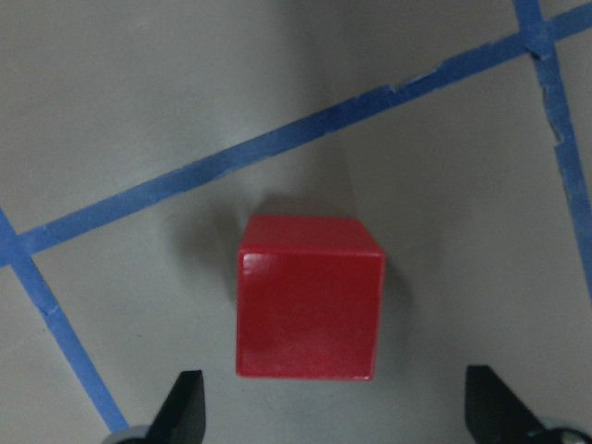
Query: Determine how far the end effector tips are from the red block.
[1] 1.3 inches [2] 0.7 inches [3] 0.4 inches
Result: 1
